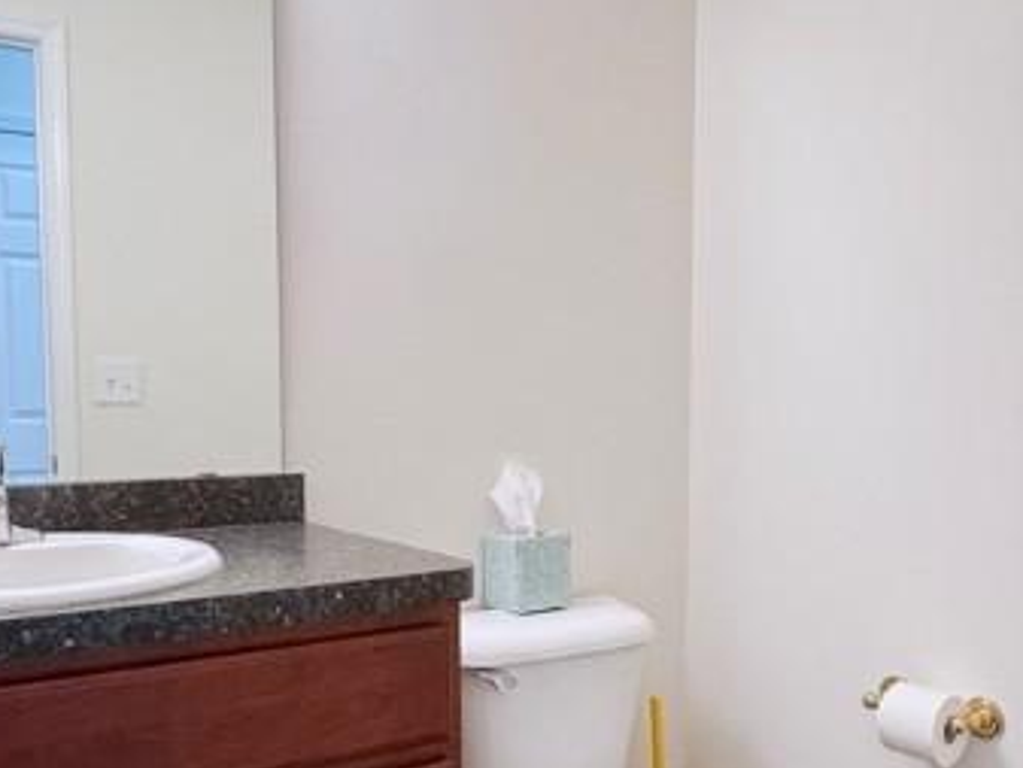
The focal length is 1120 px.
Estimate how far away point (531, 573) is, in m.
1.796
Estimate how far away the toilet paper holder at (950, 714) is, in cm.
171.2
